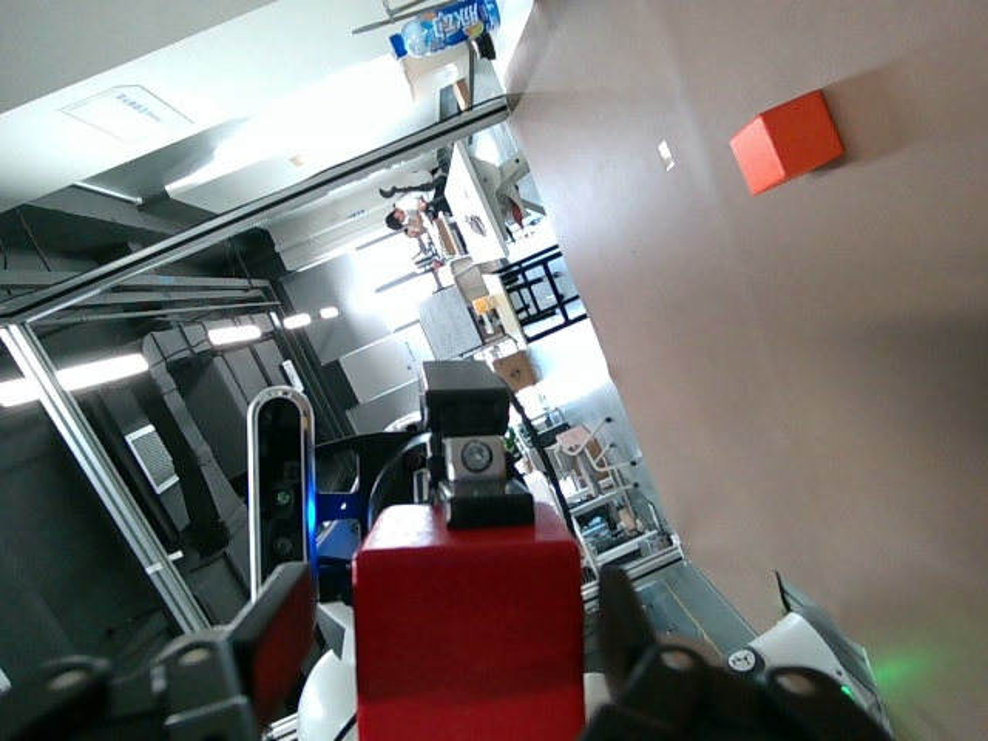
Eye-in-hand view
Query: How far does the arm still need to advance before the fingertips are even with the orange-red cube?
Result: 28.4 centimeters
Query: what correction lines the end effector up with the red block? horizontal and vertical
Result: 0.3 centimeters right, 0.6 centimeters down
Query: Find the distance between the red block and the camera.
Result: 16.1 centimeters
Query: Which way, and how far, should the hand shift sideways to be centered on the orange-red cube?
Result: 22.0 centimeters right
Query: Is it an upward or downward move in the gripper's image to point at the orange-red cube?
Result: up
